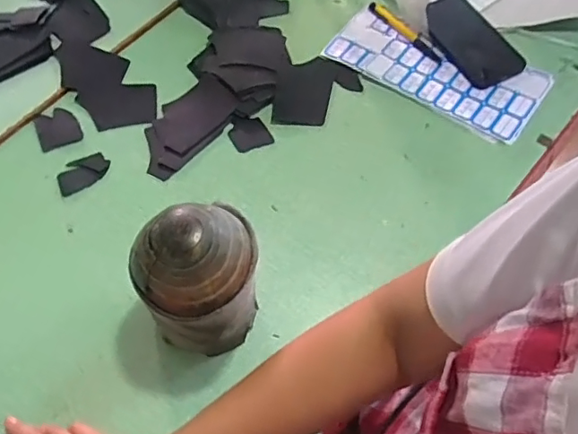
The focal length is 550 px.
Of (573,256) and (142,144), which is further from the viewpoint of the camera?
(142,144)

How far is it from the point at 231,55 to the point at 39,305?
1.301ft

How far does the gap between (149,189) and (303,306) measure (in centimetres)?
23.1

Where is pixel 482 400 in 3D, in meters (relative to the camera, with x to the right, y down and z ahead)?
(0.094, 0.090, 0.283)

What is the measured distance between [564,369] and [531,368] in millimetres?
19

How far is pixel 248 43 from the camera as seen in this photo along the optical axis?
745 mm

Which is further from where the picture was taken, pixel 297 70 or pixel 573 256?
pixel 297 70

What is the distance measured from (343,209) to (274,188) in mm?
83

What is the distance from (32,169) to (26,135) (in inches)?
2.32

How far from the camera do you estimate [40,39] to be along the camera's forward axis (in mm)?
752

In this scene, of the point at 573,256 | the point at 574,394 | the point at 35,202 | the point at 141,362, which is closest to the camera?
the point at 574,394

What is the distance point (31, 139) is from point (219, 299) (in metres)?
0.402

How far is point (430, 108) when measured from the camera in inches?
27.90

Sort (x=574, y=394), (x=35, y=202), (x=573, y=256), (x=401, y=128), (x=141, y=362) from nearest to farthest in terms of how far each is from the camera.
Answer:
(x=574, y=394), (x=573, y=256), (x=141, y=362), (x=35, y=202), (x=401, y=128)

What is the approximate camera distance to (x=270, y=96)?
2.297 ft

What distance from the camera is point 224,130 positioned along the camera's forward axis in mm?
683

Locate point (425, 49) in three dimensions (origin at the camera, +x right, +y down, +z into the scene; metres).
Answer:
(0.174, -0.217, 0.752)

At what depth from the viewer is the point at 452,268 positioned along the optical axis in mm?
356

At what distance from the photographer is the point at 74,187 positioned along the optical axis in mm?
639

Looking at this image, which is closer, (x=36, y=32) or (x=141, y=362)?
(x=141, y=362)

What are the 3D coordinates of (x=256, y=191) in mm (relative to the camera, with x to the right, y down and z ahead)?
(-39, -30, 646)

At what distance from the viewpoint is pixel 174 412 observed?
0.513 m

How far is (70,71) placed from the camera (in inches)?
28.45
